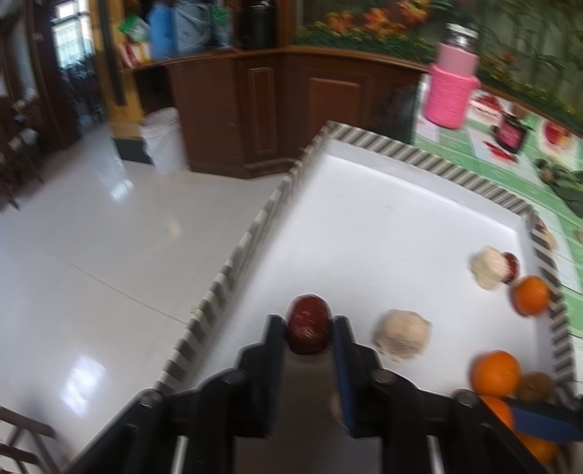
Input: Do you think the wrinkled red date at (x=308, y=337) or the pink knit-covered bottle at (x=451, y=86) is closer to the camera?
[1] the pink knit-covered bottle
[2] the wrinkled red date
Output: [2]
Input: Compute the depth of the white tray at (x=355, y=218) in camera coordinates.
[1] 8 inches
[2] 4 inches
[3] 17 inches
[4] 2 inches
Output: [1]
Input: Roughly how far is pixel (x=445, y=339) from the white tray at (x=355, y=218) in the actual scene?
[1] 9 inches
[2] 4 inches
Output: [2]
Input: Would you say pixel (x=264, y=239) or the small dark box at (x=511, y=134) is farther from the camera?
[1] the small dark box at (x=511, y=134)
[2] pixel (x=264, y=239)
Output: [1]
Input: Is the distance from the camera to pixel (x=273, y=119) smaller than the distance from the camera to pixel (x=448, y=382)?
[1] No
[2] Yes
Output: [1]
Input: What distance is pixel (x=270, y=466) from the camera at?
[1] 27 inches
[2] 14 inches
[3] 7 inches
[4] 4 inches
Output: [4]
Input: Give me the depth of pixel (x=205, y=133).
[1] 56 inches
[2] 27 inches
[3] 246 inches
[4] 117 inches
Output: [1]
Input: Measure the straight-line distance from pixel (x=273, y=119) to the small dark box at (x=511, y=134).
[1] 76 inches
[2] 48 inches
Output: [2]
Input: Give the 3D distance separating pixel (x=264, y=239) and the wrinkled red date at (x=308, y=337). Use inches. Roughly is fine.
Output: 3 inches
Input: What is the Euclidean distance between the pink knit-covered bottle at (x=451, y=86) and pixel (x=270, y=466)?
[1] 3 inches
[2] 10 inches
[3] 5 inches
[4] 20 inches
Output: [4]
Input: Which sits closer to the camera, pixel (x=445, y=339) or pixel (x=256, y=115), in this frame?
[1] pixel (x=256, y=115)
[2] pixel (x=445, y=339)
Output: [2]
